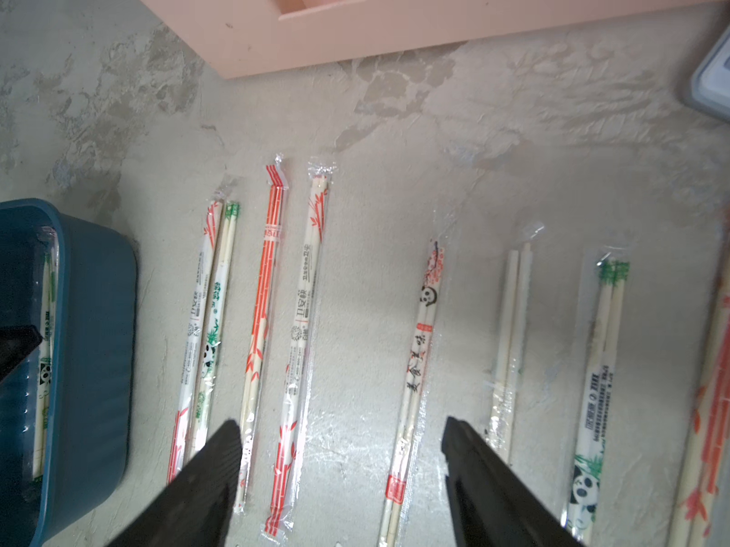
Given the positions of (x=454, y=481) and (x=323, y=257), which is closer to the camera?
(x=454, y=481)

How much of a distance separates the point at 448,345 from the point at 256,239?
0.16 metres

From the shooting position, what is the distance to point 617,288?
0.18 m

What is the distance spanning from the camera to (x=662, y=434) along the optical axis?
167 millimetres

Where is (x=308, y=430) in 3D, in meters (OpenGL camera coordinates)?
(-0.040, -0.102, -0.213)

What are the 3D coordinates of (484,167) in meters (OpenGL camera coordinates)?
(0.075, 0.062, -0.200)

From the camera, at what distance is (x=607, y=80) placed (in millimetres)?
187

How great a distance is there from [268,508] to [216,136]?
27.7 cm

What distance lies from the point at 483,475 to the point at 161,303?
0.28m

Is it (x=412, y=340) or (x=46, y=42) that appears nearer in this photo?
(x=412, y=340)

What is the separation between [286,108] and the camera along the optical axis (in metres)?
0.24

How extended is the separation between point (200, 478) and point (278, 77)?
265 mm

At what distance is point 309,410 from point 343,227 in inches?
4.85

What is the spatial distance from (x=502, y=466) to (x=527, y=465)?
128mm

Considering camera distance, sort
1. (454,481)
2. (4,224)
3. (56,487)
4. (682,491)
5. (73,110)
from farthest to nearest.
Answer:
(73,110)
(4,224)
(56,487)
(682,491)
(454,481)

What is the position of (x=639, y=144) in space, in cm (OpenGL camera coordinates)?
(15.1, 6.6, -18.0)

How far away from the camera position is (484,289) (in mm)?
193

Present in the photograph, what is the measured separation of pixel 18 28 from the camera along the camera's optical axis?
0.36m

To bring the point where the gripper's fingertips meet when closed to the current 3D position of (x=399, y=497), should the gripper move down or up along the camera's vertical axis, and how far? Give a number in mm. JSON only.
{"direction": "down", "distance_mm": 80}

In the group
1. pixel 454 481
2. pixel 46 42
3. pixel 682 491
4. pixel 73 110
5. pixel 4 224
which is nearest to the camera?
pixel 454 481

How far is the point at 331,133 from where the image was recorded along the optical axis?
22.9 centimetres

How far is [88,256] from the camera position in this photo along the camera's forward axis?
21.9 centimetres

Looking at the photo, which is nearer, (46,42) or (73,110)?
(73,110)

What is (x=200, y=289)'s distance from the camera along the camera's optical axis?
24.0 cm

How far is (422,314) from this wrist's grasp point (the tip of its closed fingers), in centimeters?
11.4

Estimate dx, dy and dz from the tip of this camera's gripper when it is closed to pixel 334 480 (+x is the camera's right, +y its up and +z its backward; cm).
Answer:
(-1.5, -7.9, -11.0)

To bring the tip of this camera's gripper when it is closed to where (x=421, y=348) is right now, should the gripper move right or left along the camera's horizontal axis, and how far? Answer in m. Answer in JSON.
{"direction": "right", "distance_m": 0.041}
